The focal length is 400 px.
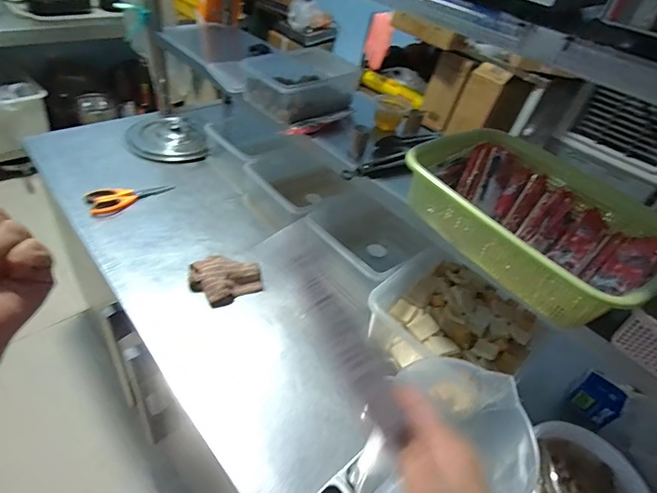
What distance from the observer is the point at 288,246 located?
0.911 metres

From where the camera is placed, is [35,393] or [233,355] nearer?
[233,355]

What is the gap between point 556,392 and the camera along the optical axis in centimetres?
85.4

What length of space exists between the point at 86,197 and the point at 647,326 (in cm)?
111.5

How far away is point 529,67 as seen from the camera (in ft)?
5.589

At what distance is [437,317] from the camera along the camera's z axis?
0.810 meters

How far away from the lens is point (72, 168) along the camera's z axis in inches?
42.60

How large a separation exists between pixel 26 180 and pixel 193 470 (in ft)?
5.782

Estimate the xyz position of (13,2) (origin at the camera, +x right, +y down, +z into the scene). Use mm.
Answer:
(-1486, -1150, 1786)

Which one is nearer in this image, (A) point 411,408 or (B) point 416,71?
(A) point 411,408

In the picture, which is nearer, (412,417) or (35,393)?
(412,417)

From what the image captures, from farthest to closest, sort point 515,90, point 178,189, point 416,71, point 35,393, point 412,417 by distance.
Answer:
point 416,71, point 515,90, point 35,393, point 178,189, point 412,417

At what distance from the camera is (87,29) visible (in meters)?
1.974

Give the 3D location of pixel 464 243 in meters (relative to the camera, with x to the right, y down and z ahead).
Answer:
(0.213, -0.005, 0.650)

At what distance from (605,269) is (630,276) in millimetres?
28

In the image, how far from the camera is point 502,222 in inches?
25.87

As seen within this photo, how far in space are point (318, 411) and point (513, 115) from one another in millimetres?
1651

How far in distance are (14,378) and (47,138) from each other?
0.959m

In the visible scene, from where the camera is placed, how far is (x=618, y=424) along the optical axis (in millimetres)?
761

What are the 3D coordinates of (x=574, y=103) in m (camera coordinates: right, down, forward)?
(1.088, -0.637, 1.874)

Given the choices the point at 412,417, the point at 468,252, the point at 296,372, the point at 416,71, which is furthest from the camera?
the point at 416,71

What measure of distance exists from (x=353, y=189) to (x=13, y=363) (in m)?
1.473

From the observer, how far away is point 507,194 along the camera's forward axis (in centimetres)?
69.8
